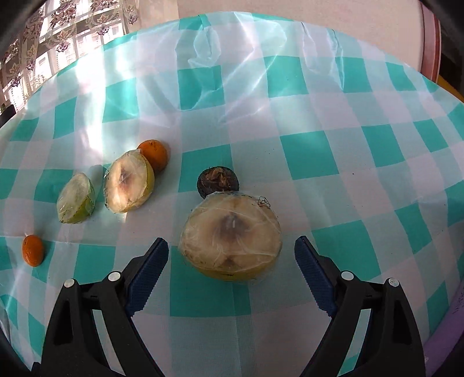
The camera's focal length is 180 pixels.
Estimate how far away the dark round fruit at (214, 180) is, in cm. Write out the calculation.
Physical size: about 3.5 cm
Opposite edges: (196, 185), (236, 176)
Size in the image = sqrt((236 - 196)^2 + (185 - 176)^2) = 41 px
Distance = focal length * physical size / size in the image = 180 * 3.5 / 41 = 15.4 cm
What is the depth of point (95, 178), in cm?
18.6
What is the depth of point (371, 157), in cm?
16.4
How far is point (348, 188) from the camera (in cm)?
15.6
